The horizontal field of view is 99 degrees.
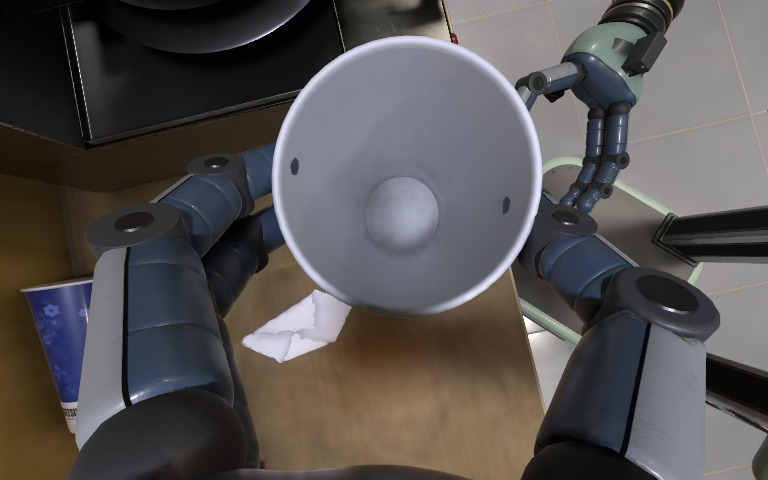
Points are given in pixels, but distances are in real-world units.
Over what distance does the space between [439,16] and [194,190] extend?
293 mm

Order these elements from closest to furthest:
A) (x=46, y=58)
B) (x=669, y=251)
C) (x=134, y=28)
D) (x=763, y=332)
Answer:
(x=134, y=28) → (x=46, y=58) → (x=669, y=251) → (x=763, y=332)

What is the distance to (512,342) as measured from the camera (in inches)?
15.18

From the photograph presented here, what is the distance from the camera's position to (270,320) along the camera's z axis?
393mm

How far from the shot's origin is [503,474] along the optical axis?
380 mm

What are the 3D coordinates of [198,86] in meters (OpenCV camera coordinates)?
(-0.166, -0.137, 0.296)

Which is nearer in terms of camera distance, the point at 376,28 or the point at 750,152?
the point at 376,28

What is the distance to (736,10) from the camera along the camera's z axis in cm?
123.0

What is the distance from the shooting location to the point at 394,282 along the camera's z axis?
14.4 centimetres

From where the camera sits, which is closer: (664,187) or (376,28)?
(376,28)

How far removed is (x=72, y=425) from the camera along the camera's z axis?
0.344m

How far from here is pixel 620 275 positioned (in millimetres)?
79

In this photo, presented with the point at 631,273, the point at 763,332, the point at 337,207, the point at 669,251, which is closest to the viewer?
the point at 631,273

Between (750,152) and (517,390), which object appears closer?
(517,390)

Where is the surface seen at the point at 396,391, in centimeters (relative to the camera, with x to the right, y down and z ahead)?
(1.5, 17.8, 38.9)

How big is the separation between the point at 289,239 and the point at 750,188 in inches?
69.12

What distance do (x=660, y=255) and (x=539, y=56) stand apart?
826 mm

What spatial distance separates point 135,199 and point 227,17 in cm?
27.5

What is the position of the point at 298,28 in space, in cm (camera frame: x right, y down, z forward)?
(-7.6, -18.8, 29.4)

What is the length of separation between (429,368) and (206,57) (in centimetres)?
39.1

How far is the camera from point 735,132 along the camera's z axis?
1.211 m

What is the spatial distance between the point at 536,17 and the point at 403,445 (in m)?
1.505

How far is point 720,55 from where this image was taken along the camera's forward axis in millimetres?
1225
